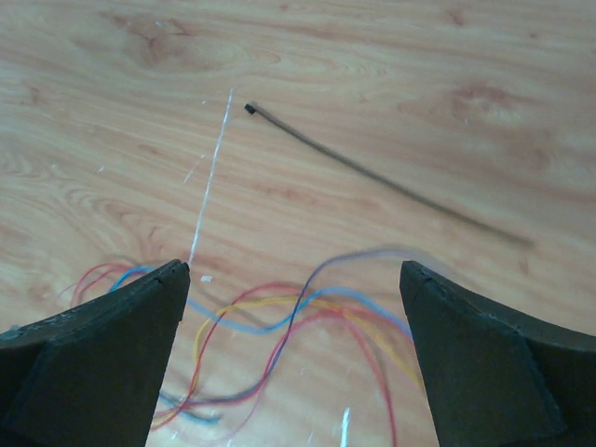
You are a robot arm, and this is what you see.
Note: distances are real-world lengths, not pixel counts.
The segment joining point (168, 207) and point (527, 218) has a length of 28.7 centimetres.
The segment joining point (191, 420) and point (548, 240) has a length of 29.5 centimetres.
The distance from point (98, 86) to point (538, 250) is 43.1 centimetres.
